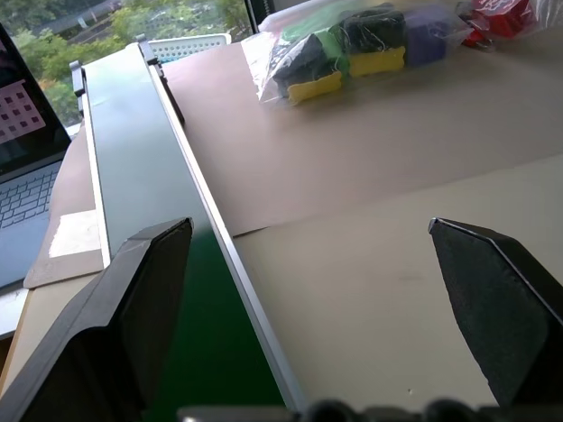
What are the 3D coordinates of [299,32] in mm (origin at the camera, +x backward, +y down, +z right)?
(-447, -226, 23)

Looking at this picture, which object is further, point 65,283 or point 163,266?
point 65,283

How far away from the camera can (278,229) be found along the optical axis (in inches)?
12.45

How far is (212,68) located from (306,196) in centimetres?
31.7

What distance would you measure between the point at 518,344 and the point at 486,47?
0.481 meters

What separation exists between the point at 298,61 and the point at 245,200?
19.0 centimetres

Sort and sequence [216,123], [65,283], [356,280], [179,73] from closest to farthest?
[356,280]
[65,283]
[216,123]
[179,73]

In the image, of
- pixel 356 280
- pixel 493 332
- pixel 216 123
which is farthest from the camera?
pixel 216 123

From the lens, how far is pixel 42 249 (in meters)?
0.369

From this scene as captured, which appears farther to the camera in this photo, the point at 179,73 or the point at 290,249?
the point at 179,73

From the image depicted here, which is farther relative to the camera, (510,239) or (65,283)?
(65,283)

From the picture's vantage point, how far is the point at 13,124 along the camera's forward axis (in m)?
0.587

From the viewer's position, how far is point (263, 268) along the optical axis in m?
0.292

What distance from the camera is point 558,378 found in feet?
0.201

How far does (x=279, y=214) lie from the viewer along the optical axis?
0.329 m

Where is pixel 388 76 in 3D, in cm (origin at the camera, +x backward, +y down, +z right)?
(-44.4, -17.0, 13.5)

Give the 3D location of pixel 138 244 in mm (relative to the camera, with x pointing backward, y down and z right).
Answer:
(-78, 7, -31)

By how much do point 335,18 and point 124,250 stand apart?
0.446 meters

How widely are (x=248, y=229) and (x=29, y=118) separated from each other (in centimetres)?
50.5

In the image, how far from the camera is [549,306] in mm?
62

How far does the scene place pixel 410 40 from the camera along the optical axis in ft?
1.381

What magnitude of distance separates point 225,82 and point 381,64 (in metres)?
0.217

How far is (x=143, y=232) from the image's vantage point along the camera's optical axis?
0.089 m
